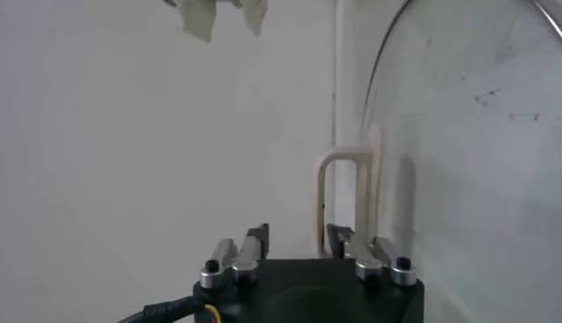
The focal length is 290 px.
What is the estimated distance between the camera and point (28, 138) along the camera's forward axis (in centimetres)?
63.4

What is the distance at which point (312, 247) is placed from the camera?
64.0 centimetres

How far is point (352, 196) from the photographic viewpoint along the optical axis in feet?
1.435

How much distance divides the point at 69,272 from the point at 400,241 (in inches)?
30.72

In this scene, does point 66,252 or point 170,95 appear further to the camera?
point 66,252

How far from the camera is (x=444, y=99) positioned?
169 mm

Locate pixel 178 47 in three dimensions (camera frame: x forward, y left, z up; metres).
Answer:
(0.590, 0.216, 0.239)

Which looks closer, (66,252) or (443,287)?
(443,287)

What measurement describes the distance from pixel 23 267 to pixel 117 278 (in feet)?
0.742

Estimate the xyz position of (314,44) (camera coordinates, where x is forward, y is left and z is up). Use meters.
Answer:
(0.574, -0.062, 0.239)

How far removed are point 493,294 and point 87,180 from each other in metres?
0.747

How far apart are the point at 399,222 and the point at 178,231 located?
1.784 feet

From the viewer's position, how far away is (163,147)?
24.63 inches

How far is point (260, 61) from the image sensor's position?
0.585 metres

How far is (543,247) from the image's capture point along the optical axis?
4.11 inches

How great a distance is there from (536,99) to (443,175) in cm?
7.2

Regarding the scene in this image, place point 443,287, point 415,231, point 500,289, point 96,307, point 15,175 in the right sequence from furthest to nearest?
1. point 96,307
2. point 15,175
3. point 415,231
4. point 443,287
5. point 500,289

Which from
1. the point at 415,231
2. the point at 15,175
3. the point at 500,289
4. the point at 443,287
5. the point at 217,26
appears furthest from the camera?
the point at 15,175

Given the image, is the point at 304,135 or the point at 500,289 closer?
the point at 500,289

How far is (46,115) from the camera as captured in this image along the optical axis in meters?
0.627

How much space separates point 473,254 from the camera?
0.475 feet

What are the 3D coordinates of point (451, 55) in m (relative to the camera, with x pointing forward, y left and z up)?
(0.160, -0.094, 0.061)

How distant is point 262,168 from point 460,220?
486 millimetres
